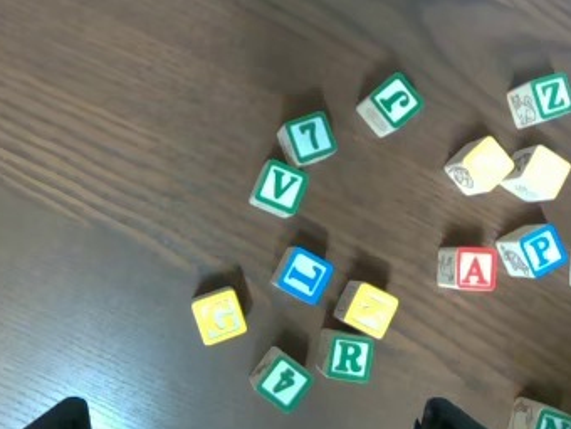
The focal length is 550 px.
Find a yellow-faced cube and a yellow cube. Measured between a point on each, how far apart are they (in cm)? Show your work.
Yellow-faced cube: pixel (534, 182), depth ≈ 39.1 cm
Yellow cube: pixel (217, 310), depth ≈ 36.2 cm
Gap across the image ≈ 24.3 cm
Depth gap = 39.1 − 36.2 = 2.9 cm
Distance = √(gap across the image² + depth gap²) = √(24.3² + 2.9²) = 24.5 cm
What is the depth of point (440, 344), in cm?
41.1
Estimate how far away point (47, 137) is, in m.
0.382
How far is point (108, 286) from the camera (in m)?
0.384
